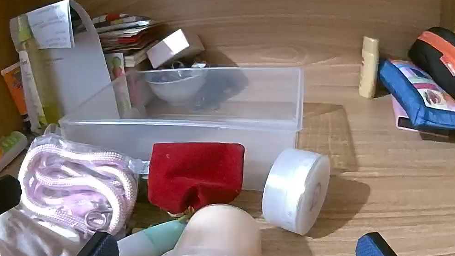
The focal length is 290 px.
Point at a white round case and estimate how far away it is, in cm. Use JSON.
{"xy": [296, 191], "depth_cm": 19.2}
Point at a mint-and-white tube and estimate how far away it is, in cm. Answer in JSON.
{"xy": [149, 241], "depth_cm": 19.4}
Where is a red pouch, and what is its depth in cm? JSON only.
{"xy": [197, 173], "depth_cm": 22.1}
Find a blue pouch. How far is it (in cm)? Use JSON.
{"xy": [429, 99], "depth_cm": 28.9}
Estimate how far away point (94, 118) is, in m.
0.332
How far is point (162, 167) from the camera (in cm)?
21.9
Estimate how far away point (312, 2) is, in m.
0.406
